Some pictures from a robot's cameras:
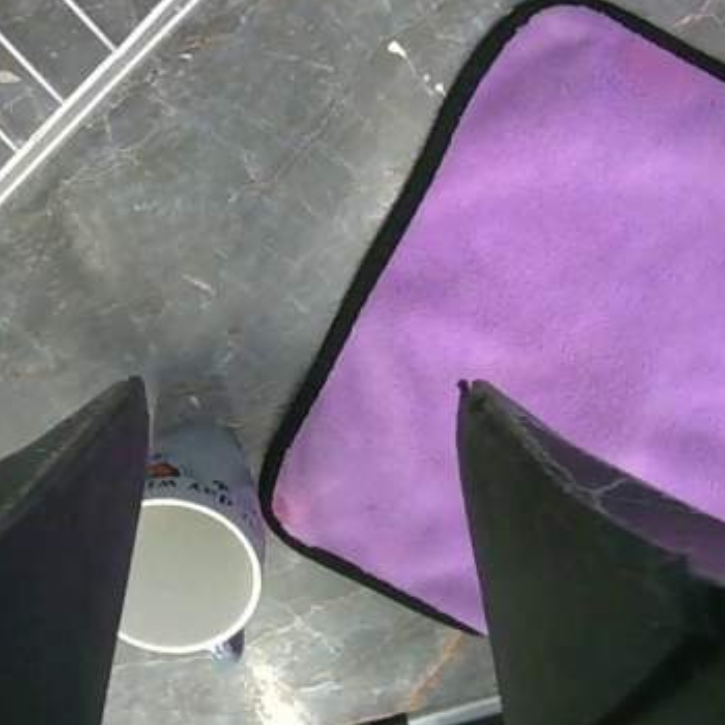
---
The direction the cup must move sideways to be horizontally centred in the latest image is right.
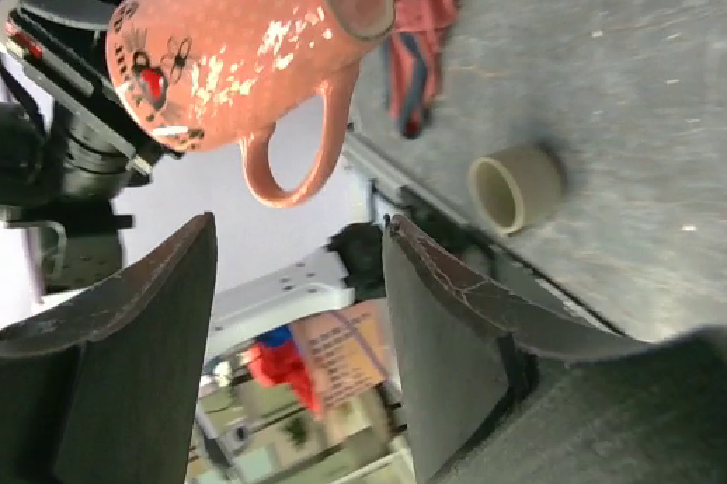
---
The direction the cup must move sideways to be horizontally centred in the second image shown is left.
